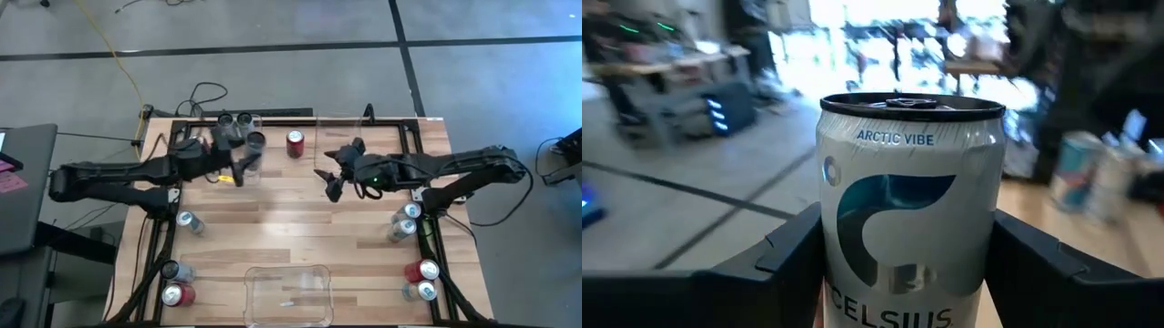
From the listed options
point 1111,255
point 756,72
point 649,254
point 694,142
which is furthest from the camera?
point 756,72

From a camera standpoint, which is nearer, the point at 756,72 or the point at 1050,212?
the point at 1050,212

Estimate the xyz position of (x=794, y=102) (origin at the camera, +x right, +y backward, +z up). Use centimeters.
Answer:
(-114.7, -413.5, 90.4)

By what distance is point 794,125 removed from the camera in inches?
133.09

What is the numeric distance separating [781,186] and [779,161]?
0.42 meters

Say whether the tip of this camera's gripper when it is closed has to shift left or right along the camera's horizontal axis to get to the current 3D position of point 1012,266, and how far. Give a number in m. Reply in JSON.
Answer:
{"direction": "right", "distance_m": 0.027}

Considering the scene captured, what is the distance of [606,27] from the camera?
8.370 ft

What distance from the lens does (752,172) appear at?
2458 mm

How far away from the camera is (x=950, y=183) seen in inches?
2.70

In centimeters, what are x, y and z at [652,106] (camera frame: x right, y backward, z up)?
(-201.7, -262.9, 54.8)

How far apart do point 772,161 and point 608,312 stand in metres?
2.74

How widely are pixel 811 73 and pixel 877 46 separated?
1.14 metres

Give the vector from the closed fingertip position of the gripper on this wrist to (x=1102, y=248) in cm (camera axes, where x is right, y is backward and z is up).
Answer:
(34.4, -34.5, -10.9)

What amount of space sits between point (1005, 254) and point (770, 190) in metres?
2.30

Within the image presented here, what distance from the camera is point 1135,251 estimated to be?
1.462 feet

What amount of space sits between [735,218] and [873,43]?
2972 mm

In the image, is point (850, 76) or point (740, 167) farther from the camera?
point (850, 76)

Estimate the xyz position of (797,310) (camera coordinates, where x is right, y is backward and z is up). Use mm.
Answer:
(-20, -73, -36)

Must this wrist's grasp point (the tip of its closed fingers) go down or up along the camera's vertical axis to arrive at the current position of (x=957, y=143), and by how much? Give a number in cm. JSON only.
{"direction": "up", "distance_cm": 2.4}

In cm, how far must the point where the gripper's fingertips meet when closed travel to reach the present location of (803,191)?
213.4

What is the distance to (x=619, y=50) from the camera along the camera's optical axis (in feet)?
8.51

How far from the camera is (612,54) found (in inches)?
101.82

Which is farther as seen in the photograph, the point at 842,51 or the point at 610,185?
the point at 842,51

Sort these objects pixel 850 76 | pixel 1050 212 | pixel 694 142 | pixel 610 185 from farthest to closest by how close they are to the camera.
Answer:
pixel 850 76
pixel 694 142
pixel 610 185
pixel 1050 212

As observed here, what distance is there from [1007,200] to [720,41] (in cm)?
369.6

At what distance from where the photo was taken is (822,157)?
78 millimetres

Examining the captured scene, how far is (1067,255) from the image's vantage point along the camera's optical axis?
0.07 meters
